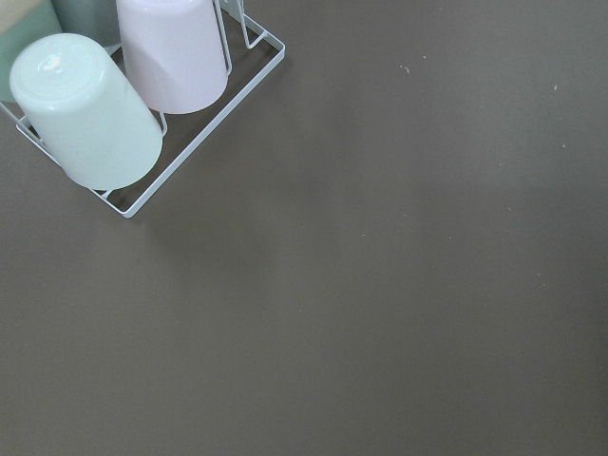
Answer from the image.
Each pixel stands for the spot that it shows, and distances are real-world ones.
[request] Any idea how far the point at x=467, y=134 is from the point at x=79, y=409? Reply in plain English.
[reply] About 430 mm apart.
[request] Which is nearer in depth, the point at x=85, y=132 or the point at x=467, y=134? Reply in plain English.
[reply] The point at x=85, y=132 is closer to the camera.
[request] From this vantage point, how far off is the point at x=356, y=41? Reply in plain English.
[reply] Depth: 461 mm.
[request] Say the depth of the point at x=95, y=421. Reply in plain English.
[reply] Estimated at 348 mm.
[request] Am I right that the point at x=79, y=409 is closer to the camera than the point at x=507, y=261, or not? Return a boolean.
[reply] True
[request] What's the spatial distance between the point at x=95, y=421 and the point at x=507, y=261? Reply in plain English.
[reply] 383 mm or so.
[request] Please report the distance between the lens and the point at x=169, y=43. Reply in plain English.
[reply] It's roughly 283 mm from the lens.
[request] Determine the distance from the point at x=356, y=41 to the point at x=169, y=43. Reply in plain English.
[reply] Somewhere around 239 mm.
